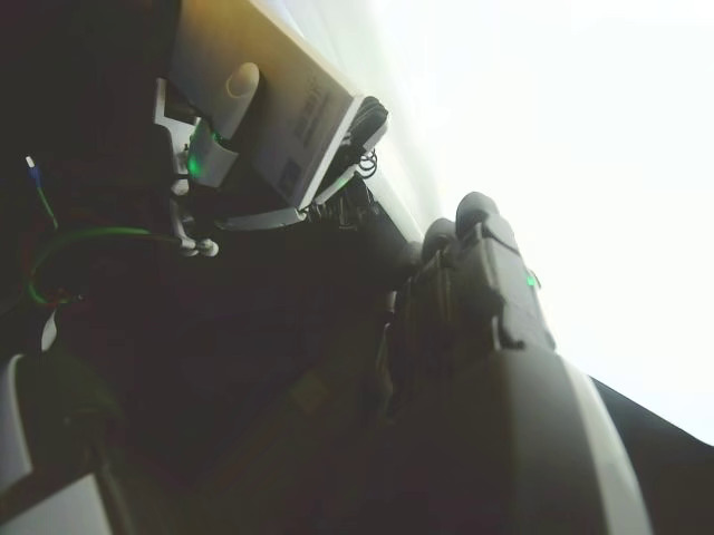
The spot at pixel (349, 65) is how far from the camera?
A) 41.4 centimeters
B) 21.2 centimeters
A
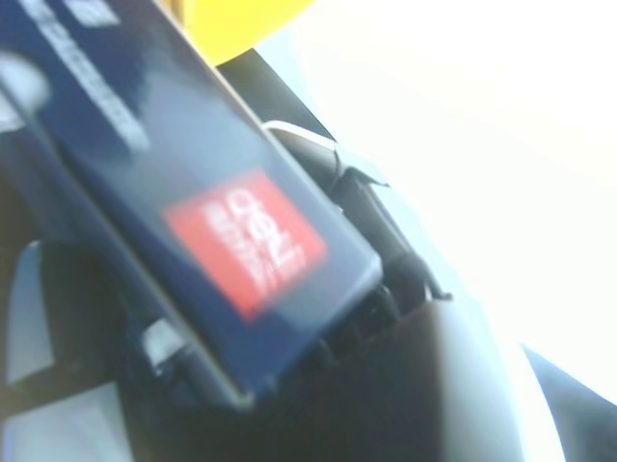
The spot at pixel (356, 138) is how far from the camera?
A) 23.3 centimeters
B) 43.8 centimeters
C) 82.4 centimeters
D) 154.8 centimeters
B
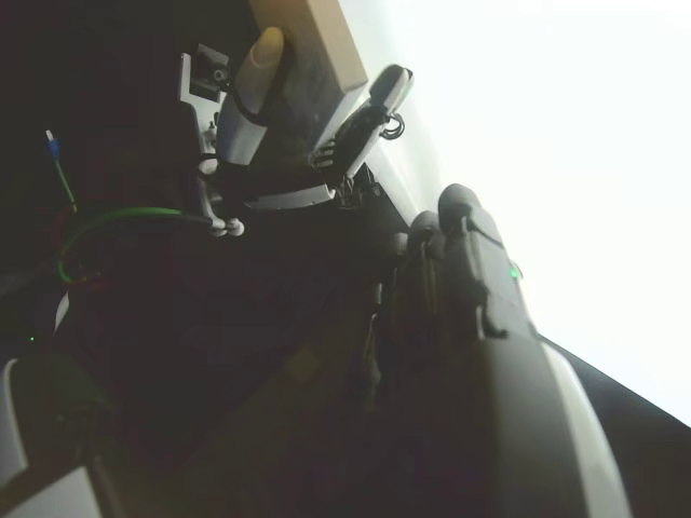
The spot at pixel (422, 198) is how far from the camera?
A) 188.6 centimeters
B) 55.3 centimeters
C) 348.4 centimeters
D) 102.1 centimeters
B
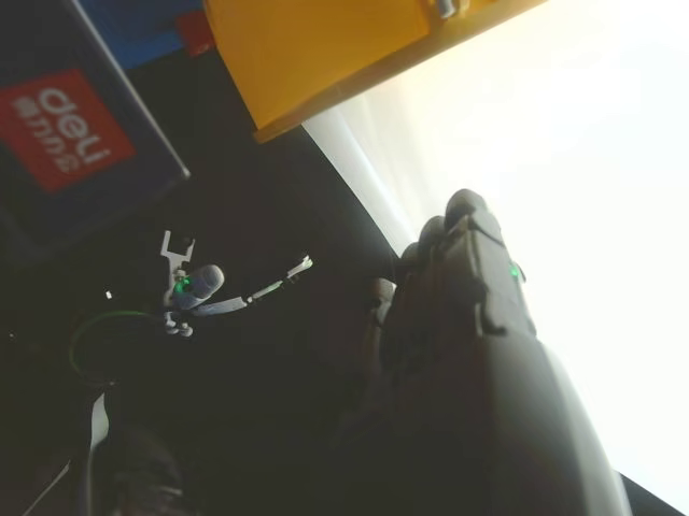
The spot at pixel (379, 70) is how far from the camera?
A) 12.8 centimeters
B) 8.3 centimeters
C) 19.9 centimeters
C
